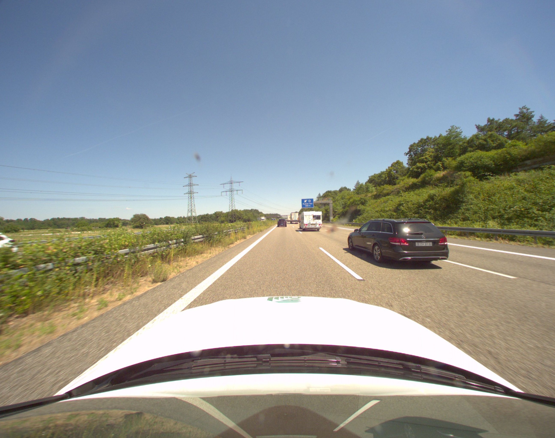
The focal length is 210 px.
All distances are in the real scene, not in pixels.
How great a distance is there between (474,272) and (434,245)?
176 cm

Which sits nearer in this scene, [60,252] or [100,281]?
[60,252]

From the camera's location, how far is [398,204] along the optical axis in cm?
3263

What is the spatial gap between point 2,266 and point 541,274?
11.2 meters

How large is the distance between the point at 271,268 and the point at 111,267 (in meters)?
4.13

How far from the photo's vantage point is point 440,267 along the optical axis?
6.17m

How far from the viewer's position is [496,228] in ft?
41.9

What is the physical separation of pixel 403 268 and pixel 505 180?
78.2ft

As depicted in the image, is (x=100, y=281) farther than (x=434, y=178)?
No

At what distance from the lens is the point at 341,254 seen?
28.5 ft

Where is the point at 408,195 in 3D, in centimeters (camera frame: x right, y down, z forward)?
(2125, -368, 3487)

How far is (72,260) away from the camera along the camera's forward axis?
14.0 ft

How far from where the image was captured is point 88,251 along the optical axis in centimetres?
480

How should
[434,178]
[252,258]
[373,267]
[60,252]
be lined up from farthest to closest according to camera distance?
1. [434,178]
2. [252,258]
3. [373,267]
4. [60,252]

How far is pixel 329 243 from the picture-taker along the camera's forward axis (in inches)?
498

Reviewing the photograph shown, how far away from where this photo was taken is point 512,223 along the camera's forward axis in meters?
14.8

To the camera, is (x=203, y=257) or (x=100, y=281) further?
(x=203, y=257)

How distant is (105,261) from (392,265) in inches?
301

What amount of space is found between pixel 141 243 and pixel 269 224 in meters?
41.9

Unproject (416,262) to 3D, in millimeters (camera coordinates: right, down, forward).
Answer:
(3366, 1108, 5177)

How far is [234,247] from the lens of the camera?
38.4 ft

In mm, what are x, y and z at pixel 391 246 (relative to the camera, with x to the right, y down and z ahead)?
(3358, 865, 6359)

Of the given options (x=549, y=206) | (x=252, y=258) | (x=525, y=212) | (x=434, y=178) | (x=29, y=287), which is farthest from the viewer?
(x=434, y=178)
